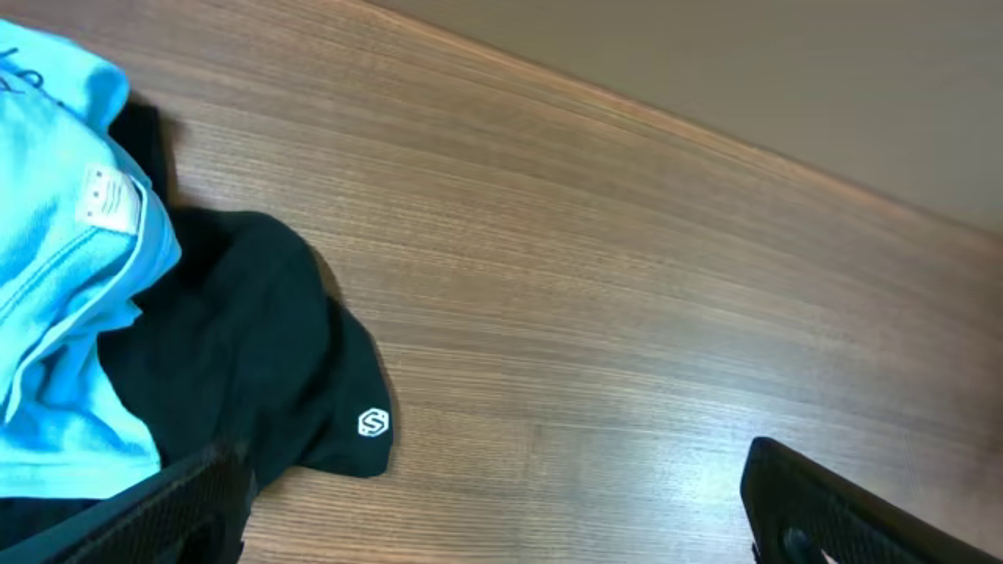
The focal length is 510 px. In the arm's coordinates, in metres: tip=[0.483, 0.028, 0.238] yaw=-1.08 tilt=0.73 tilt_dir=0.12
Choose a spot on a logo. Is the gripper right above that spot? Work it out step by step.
Logo: at (373, 420)
Going straight down, the gripper lands at: (381, 414)
Gap right in the image ≈ -0.004 m
Gap up in the image ≈ -0.003 m
Image right, in the arm's axes = (cos(yaw), sin(yaw)) = (cos(-1.08), sin(-1.08)) = (0.471, -0.882)
Image up, in the arm's axes = (-sin(yaw), cos(yaw)) = (0.882, 0.471)
Move = gap right × image right + gap up × image up = -0.004 × (0.471, -0.882) + (-0.003) × (0.882, 0.471) = (-0.005, 0.002) m
Goal = tip + move = (0.483, 0.028) + (-0.005, 0.002) = (0.478, 0.030) m
Length of the move = √((-0.005)² + 0.002²) = 0.005 m
Lined up (within 0.02 m)? 0.005 < 0.02, so yes
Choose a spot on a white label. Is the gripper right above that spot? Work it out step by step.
White label: at (110, 209)
Going straight down, the gripper lands at: (381, 414)
Gap right in the image ≈ -0.131 m
Gap up in the image ≈ 0.090 m
Image right, in the arm's axes = (cos(yaw), sin(yaw)) = (cos(-1.08), sin(-1.08)) = (0.471, -0.882)
Image up, in the arm's axes = (-sin(yaw), cos(yaw)) = (0.882, 0.471)
Move = gap right × image right + gap up × image up = -0.131 × (0.471, -0.882) + 0.090 × (0.882, 0.471) = (0.018, 0.158) m
Goal = tip + move = (0.483, 0.028) + (0.018, 0.158) = (0.501, 0.186) m
Length of the move = √(0.018² + 0.158²) = 0.159 m
Lined up (within 0.02 m)? 0.159 ≥ 0.02, so no
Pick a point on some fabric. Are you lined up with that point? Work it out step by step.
Fabric: at (88, 245)
Going straight down, the gripper lands at: (381, 414)
Gap right in the image ≈ -0.138 m
Gap up in the image ≈ 0.074 m
Image right, in the arm's axes = (cos(yaw), sin(yaw)) = (cos(-1.08), sin(-1.08)) = (0.471, -0.882)
Image up, in the arm's axes = (-sin(yaw), cos(yaw)) = (0.882, 0.471)
Move = gap right × image right + gap up × image up = -0.138 × (0.471, -0.882) + 0.074 × (0.882, 0.471) = (0.000, 0.157) m
Goal = tip + move = (0.483, 0.028) + (0.000, 0.157) = (0.483, 0.185) m
Length of the move = √(0.000² + 0.157²) = 0.157 m
Lined up (within 0.02 m)? 0.157 ≥ 0.02, so no
